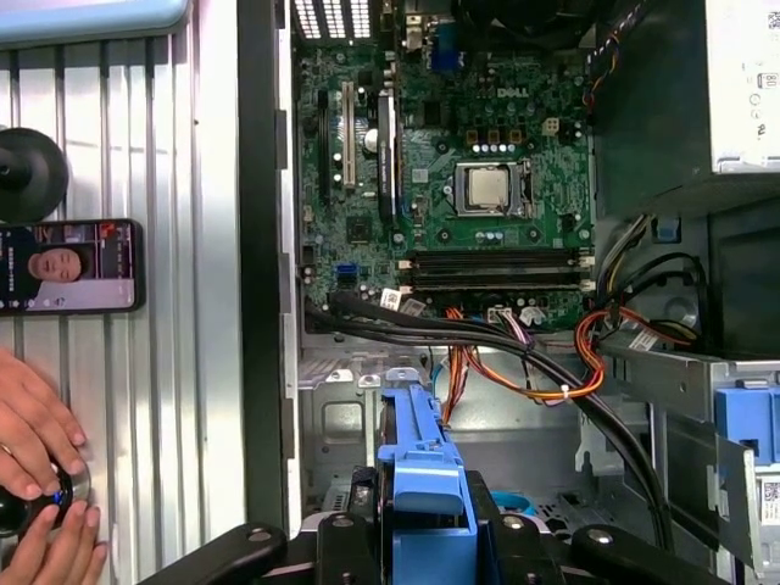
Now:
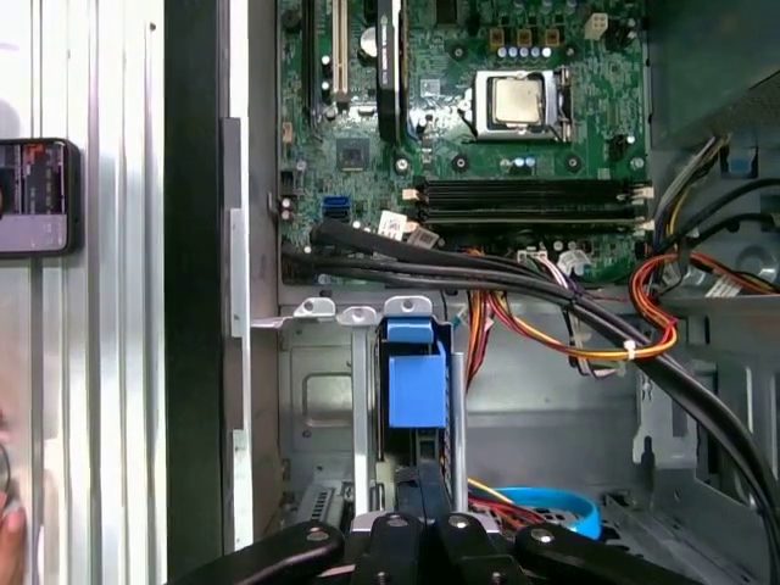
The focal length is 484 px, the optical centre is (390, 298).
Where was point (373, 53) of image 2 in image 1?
[374, 149]
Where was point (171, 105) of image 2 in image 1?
[245, 248]
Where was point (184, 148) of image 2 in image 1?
[254, 276]
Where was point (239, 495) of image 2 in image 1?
[292, 501]
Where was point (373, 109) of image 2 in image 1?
[375, 194]
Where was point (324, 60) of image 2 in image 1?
[336, 157]
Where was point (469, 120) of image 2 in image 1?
[451, 201]
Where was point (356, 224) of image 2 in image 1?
[363, 287]
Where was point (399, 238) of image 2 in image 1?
[396, 308]
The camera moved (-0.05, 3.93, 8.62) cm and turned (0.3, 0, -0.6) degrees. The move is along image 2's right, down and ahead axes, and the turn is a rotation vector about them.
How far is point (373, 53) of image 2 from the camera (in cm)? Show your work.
In image 1: (374, 149)
Lens distortion: small
Corrected for the turn = (374, 149) rotated by (-0.3, 0, 0.6) degrees = (376, 152)
Shift in y = 152 - 53 = 99 px
Pixels from centre = 152 - 298 = -146 px
Depth = (focal length × move down - pixels from centre × move ahead) / shift = (484 × 3.93 - (-146) × 8.62) / 99 = (1902.12 - (-1258.52)) / 99 = 3160.64 / 99 = 31.9 cm
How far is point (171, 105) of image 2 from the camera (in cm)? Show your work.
In image 1: (245, 248)
Lens distortion: small
Corrected for the turn = (245, 248) rotated by (-0.3, 0, 0.6) degrees = (246, 249)
Shift in y = 249 - 105 = 144 px
Pixels from centre = 249 - 298 = -49 px
Depth = (focal length × move down - pixels from centre × move ahead) / shift = (484 × 3.93 - (-49) × 8.62) / 144 = (1902.12 - (-422.38)) / 144 = 2324.5 / 144 = 16.1 cm
